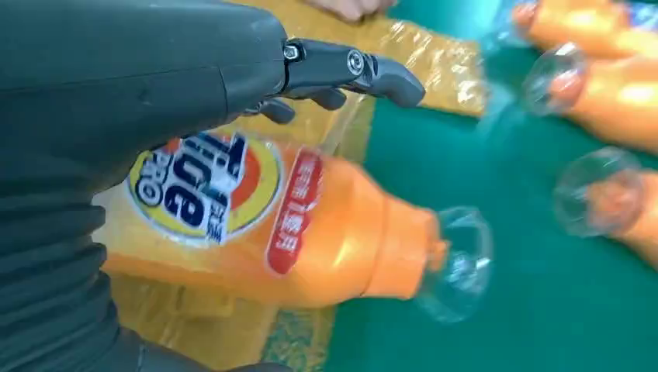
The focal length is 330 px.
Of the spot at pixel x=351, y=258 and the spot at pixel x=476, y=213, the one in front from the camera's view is the spot at pixel x=351, y=258.
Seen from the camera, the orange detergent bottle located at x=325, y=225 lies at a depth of 6.0 inches.
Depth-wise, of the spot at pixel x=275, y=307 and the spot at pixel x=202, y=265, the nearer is the spot at pixel x=202, y=265.
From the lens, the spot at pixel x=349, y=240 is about 6.0 inches away.
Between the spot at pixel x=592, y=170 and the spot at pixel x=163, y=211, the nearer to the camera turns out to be the spot at pixel x=163, y=211.
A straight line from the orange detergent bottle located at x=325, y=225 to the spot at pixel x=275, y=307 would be 2.5 inches long.
